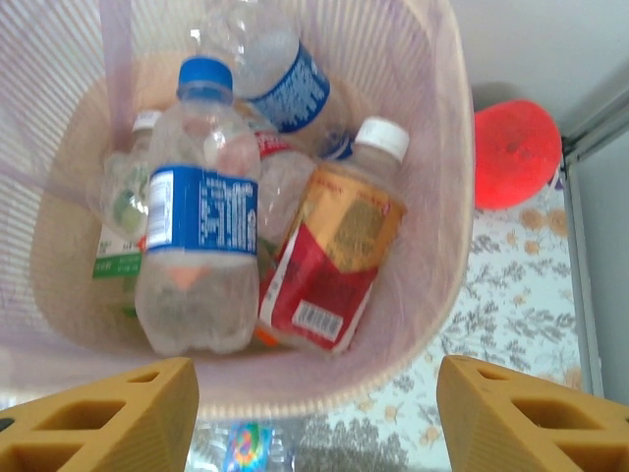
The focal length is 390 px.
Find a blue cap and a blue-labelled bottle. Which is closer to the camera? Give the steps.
Blue cap: pixel (200, 68), depth ≈ 21.1 cm
Blue-labelled bottle: pixel (198, 290), depth ≈ 17.4 cm
Comparison: 17.4 < 21.1
Closer to the camera: blue-labelled bottle
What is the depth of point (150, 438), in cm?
7.0
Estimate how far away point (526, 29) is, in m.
0.435
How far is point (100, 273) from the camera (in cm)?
28.4
